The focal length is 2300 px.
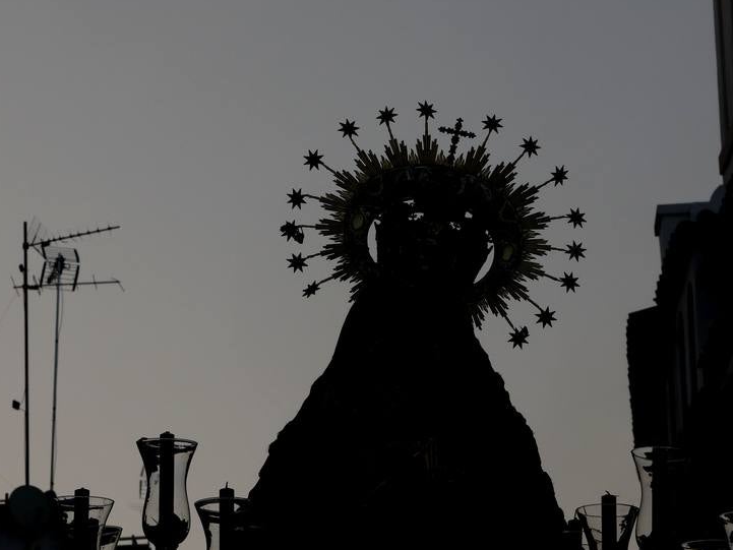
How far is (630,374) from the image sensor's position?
4083 cm

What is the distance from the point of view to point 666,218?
127ft

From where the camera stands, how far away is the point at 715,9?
102 ft

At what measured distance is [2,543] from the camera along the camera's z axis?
41888 mm

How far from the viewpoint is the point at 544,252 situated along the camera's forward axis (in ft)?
87.2

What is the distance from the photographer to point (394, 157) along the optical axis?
87.9 feet

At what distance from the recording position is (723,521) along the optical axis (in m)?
15.3

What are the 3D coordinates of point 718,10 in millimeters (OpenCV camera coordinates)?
(4715, -3543, 30874)

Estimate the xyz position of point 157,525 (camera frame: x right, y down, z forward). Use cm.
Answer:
(-142, 170, 1561)

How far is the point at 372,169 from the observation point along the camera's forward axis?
87.6 feet

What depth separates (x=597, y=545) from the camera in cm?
1644
